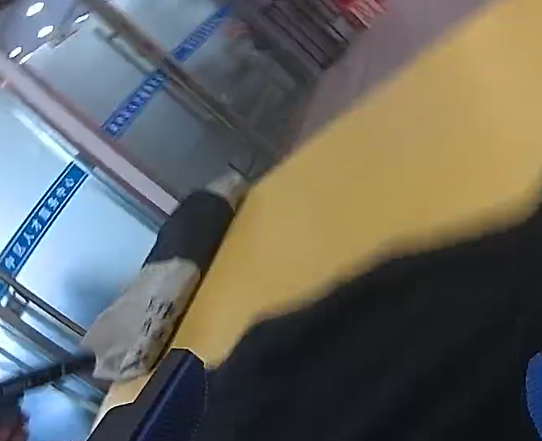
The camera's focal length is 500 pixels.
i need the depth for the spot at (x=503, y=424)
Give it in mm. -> around 242 mm
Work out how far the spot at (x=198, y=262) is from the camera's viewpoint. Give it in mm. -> around 961 mm
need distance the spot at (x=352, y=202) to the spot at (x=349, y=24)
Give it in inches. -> around 177.7 in
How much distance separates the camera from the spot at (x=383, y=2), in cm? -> around 461.9 cm
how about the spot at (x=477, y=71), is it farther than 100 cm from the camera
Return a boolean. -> false
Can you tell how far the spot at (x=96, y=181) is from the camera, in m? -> around 2.548 m
